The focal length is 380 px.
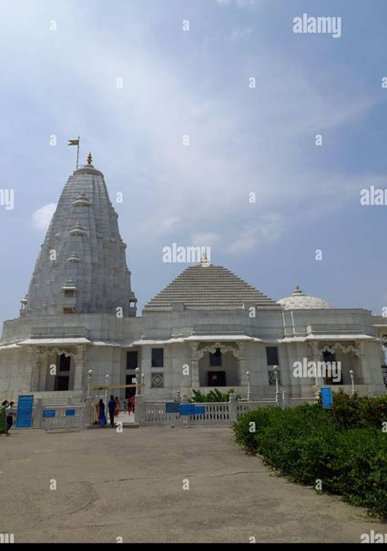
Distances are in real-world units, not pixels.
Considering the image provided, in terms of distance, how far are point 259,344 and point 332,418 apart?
71.4 ft

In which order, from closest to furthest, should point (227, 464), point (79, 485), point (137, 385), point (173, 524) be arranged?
point (173, 524), point (79, 485), point (227, 464), point (137, 385)

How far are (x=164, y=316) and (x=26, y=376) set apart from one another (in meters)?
12.9

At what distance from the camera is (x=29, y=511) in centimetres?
613

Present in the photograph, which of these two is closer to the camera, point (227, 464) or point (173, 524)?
point (173, 524)

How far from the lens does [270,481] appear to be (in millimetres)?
8047

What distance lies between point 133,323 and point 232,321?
9.94m

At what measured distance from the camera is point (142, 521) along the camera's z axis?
5.55 m

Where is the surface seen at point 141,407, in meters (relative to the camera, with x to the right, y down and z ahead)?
(-2.71, 6.91, 19.96)

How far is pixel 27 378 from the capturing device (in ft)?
107

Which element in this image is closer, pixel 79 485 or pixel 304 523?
pixel 304 523

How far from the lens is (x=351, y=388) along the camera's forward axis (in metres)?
31.4

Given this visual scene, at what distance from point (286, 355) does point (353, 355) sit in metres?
6.41

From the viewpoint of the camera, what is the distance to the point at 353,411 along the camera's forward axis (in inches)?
496

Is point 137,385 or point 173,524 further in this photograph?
point 137,385

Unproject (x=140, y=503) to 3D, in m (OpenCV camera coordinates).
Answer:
(-0.90, 3.87, 6.49)

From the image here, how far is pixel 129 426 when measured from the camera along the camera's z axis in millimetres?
19401

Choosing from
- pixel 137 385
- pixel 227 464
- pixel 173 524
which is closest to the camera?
pixel 173 524

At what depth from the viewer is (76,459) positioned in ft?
35.4

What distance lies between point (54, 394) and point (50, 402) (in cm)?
186

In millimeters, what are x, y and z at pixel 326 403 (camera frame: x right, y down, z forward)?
(8012, 7727, 23307)

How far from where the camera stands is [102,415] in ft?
64.8

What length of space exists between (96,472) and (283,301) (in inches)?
1442
